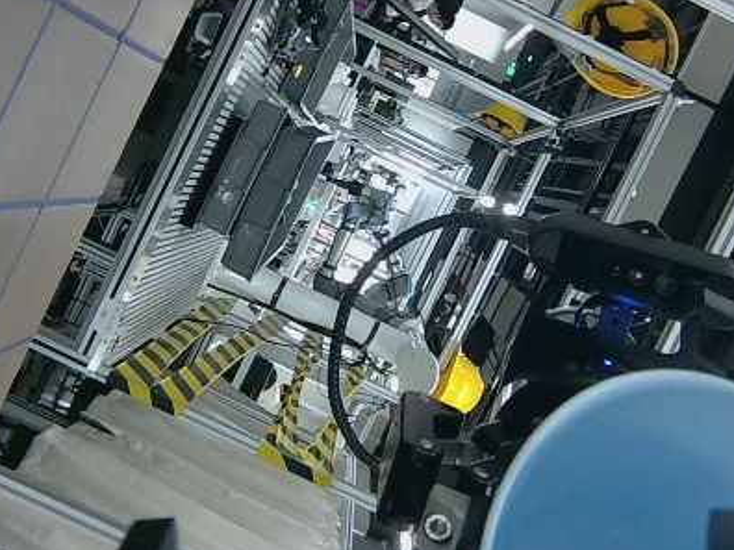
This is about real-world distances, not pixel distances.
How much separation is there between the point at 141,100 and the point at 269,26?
2.317 feet

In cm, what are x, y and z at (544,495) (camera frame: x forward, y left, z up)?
(27.4, -5.6, -6.9)

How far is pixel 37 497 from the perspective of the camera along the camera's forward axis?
143.9 centimetres

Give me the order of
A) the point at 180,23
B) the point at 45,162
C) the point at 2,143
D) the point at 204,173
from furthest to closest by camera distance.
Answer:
the point at 204,173, the point at 180,23, the point at 45,162, the point at 2,143

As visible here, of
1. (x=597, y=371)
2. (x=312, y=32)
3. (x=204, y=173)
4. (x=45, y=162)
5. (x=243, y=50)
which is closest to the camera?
(x=597, y=371)

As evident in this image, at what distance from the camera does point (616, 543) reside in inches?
10.87

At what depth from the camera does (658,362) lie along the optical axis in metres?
0.343

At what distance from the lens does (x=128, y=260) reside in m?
1.855

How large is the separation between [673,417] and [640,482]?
0.023 m

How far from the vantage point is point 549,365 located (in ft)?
1.125

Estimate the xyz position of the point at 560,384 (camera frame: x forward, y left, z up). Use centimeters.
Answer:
(32.6, -7.3, -4.1)

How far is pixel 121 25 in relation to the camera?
107.1cm

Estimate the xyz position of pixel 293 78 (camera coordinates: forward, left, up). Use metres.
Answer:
(2.289, 0.197, 0.529)

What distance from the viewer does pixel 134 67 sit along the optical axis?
3.923ft

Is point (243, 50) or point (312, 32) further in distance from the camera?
point (312, 32)

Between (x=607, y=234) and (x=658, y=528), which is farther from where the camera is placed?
(x=607, y=234)

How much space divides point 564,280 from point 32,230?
3.064 ft

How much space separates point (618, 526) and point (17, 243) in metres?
0.990

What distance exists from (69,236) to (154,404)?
2.701 feet

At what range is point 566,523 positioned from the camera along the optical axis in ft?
0.903

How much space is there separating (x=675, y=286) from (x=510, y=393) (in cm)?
8.0

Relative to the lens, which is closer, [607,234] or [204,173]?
[607,234]

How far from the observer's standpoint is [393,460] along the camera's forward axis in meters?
0.270
